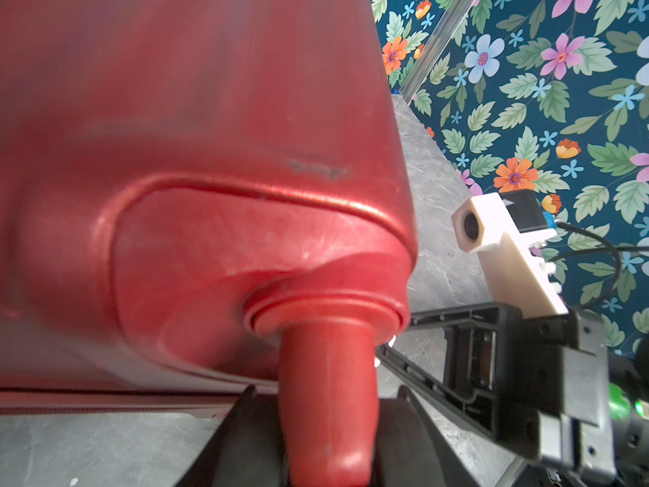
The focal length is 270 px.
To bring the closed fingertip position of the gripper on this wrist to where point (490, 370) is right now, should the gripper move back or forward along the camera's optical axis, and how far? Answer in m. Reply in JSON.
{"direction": "forward", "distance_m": 0.040}

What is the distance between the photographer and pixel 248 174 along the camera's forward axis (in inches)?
2.17

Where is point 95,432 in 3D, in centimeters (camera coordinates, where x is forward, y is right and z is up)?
(22.9, -19.2, -14.9)

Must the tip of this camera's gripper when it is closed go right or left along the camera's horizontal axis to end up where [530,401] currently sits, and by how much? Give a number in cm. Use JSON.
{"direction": "right", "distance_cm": 9.2}

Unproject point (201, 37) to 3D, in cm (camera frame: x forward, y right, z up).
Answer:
(7.2, -3.2, 5.0)

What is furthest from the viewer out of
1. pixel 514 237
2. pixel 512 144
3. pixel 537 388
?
pixel 512 144

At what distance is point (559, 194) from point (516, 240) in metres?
0.530

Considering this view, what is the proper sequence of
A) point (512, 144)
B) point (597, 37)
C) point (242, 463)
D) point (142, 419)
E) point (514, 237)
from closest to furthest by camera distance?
point (242, 463)
point (514, 237)
point (142, 419)
point (597, 37)
point (512, 144)

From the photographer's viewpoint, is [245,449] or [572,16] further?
[572,16]

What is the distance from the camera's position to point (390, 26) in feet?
2.150

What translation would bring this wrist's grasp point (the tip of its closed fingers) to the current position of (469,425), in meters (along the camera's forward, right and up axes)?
(0.041, 0.073, -0.035)

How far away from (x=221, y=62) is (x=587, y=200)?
27.37 inches

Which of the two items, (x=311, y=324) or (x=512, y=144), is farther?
(x=512, y=144)

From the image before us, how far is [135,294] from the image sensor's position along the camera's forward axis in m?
0.060

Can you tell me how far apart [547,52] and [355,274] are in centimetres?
71.9

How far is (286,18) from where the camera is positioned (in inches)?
3.25

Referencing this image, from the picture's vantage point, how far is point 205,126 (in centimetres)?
5.9

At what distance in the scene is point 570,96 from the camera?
50.2 cm

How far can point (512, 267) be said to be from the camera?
16.9cm

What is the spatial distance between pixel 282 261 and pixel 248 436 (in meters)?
0.041

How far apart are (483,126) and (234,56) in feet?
2.383

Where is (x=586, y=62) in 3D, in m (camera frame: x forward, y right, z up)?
(0.477, 0.473, 0.304)

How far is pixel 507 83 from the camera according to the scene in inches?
22.81

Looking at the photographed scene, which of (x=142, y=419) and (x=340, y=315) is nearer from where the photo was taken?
(x=340, y=315)

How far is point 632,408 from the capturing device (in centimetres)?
13.0

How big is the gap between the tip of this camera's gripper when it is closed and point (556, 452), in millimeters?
97

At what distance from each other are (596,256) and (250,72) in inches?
28.12
